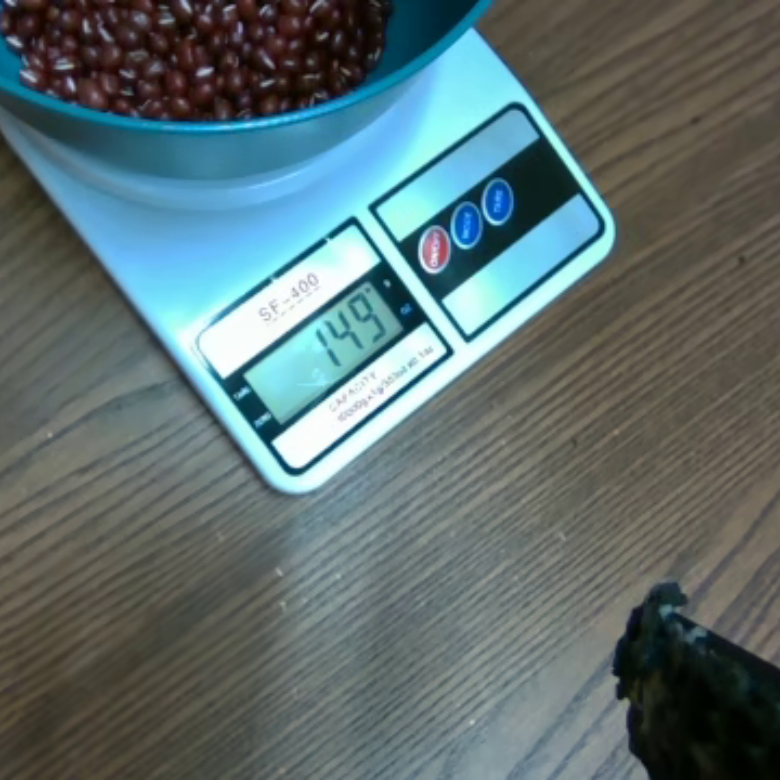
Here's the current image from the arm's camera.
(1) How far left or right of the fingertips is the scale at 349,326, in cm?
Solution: right by 1.6 cm
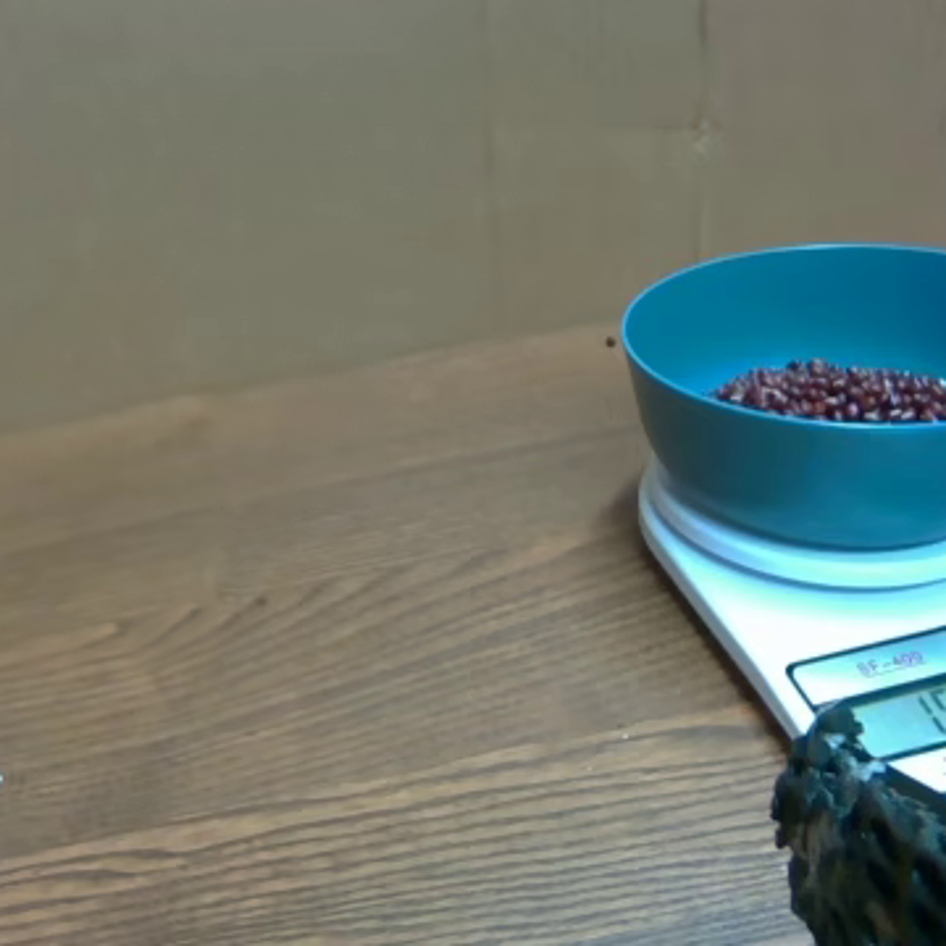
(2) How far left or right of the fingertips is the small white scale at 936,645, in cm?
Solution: right by 18.3 cm
